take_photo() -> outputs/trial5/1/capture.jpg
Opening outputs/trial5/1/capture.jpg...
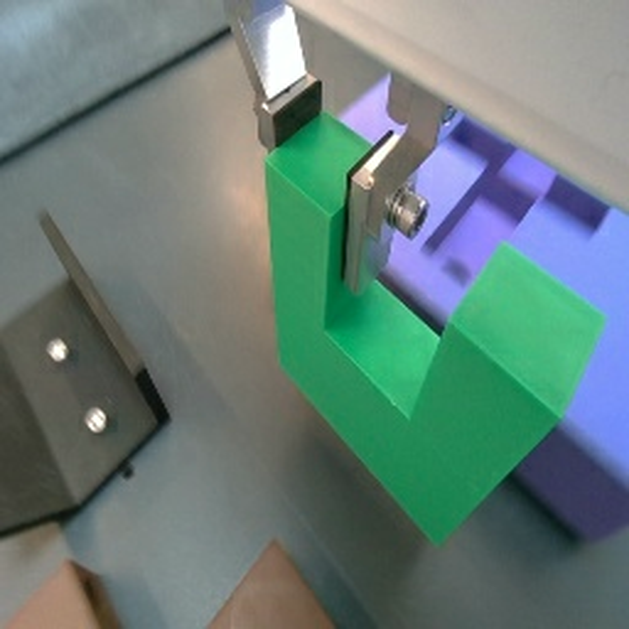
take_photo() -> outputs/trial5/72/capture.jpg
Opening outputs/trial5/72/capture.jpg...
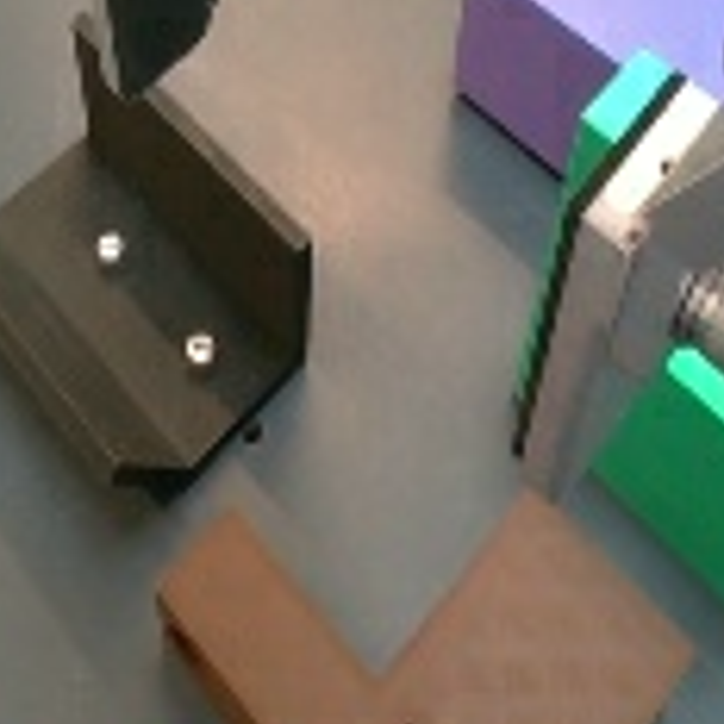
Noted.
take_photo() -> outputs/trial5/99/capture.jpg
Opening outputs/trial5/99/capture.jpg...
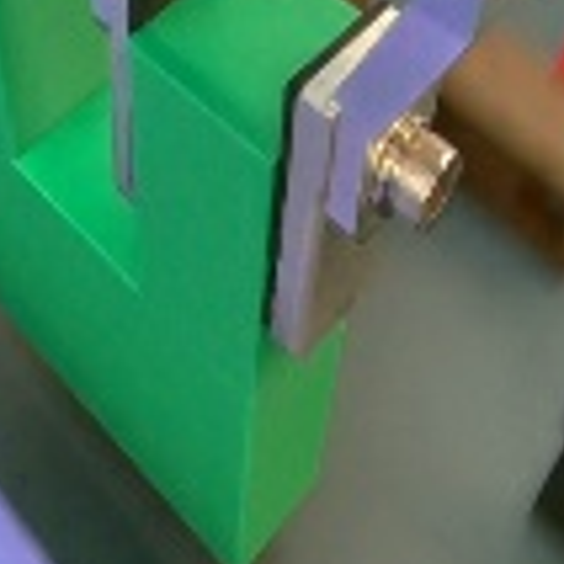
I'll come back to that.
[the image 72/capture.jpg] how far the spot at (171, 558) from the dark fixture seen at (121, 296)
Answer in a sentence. The vector from the spot at (171, 558) to the dark fixture seen at (121, 296) has a length of 82 mm.
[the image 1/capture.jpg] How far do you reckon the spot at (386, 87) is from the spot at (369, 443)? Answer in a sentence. Measured point to point, the spot at (386, 87) and the spot at (369, 443) are 210 mm apart.
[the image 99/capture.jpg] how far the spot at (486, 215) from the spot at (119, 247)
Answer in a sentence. The direct distance between the spot at (486, 215) and the spot at (119, 247) works out to 162 mm.
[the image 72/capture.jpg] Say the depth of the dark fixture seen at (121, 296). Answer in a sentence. The dark fixture seen at (121, 296) is at a depth of 354 mm.
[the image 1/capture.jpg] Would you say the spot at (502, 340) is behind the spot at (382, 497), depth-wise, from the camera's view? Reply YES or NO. NO
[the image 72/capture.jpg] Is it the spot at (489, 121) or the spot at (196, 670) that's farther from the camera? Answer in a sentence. From the camera's viewpoint, the farther of the spot at (489, 121) and the spot at (196, 670) is the spot at (489, 121).
